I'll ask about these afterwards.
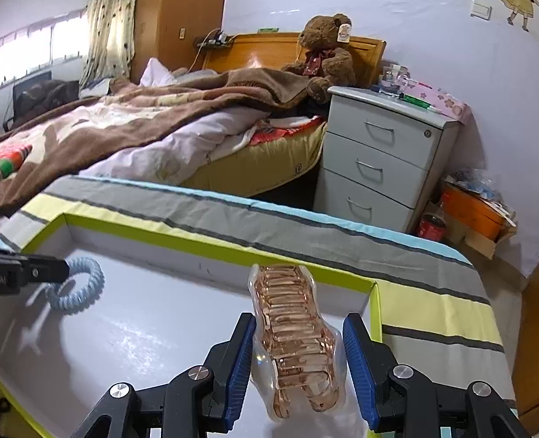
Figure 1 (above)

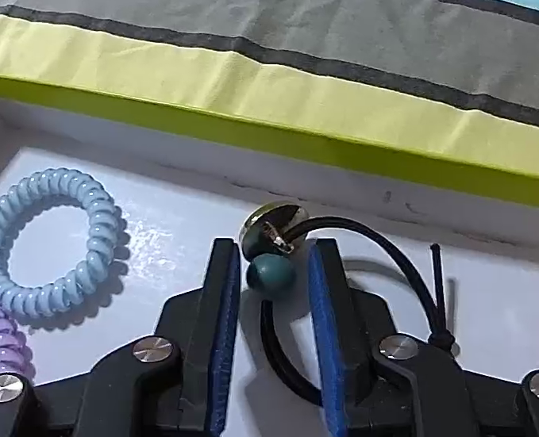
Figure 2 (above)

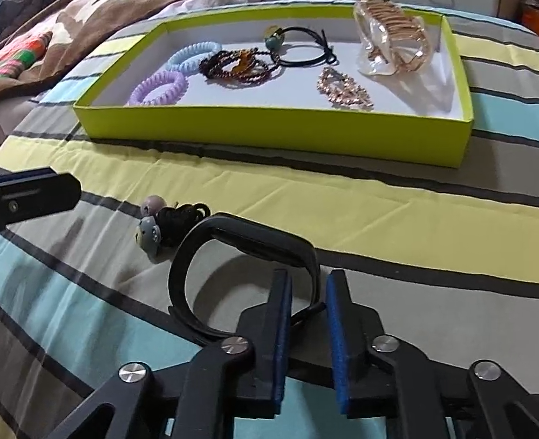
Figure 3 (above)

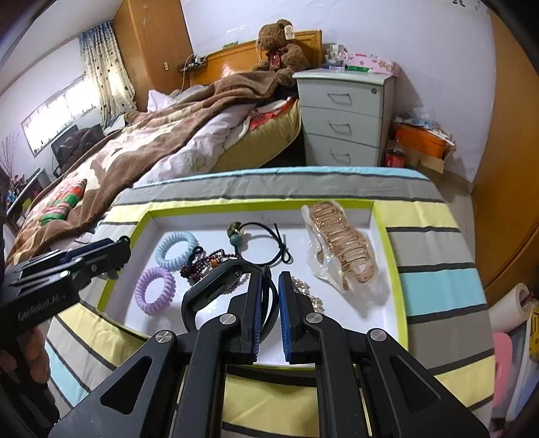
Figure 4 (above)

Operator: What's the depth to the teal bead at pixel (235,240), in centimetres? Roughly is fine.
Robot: 21 cm
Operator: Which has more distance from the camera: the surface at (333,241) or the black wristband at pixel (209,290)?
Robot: the surface at (333,241)
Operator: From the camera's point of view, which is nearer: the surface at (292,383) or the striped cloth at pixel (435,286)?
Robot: the surface at (292,383)
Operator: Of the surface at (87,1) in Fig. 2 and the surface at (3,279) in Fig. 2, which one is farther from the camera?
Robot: the surface at (87,1) in Fig. 2
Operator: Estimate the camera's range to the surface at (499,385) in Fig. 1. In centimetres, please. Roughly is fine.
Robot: 11 cm
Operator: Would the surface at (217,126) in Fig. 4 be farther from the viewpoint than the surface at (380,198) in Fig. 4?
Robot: yes
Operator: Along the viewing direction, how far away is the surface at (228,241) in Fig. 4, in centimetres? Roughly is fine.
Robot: 22 cm
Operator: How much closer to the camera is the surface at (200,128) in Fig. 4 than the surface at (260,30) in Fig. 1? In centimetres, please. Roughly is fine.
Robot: 83 cm
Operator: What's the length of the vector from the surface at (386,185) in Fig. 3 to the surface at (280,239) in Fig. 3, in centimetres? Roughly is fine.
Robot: 7 cm
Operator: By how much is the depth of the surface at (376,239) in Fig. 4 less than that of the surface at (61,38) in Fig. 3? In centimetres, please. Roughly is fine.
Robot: 50 cm
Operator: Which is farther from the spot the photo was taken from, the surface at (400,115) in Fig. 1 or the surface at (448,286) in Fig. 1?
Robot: the surface at (400,115) in Fig. 1
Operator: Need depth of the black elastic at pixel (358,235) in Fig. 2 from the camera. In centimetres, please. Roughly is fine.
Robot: 14 cm
